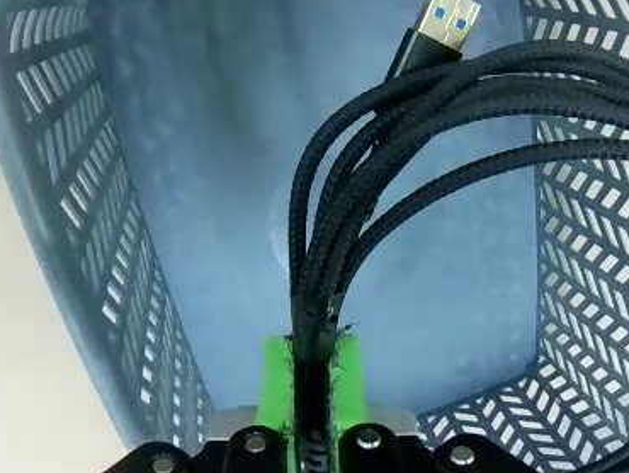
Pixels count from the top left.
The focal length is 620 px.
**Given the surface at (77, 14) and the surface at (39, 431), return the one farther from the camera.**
The surface at (39, 431).

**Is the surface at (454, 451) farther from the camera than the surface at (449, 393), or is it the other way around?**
The surface at (449, 393).

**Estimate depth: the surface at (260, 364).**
32.6 centimeters.

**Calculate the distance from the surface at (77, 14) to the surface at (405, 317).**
22.5 centimeters.

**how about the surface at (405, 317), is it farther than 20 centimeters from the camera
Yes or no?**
Yes.

